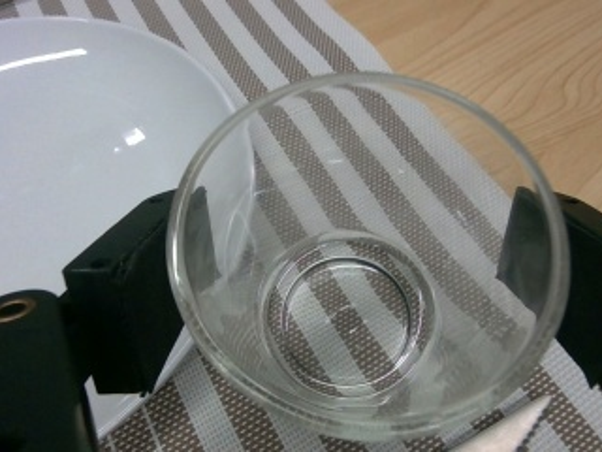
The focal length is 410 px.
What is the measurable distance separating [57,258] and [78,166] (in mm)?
43

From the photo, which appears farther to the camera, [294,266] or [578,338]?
[294,266]

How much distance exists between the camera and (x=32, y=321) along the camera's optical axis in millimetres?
67

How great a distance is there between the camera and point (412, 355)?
0.444 feet

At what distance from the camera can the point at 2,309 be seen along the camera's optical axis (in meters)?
0.071

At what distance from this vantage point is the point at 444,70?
0.680 ft

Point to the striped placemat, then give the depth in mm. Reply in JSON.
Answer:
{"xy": [313, 57], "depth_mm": 214}

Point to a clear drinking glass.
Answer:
(360,264)

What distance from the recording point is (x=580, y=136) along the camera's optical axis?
184 mm

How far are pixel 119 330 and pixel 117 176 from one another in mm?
124

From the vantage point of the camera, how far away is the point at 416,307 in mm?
141

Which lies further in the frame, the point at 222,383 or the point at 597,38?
the point at 597,38

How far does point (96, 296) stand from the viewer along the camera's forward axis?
0.072 m

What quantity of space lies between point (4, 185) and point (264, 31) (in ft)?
0.473

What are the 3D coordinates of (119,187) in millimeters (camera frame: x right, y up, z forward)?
(-76, 16, 180)

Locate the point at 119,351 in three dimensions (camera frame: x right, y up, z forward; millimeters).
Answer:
(-33, -23, 76)

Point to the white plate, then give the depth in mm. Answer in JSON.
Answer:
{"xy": [32, 142], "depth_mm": 192}

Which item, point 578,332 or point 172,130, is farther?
point 172,130

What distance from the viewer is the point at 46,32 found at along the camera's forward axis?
0.206 metres

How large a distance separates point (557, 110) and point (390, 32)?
9.7 cm
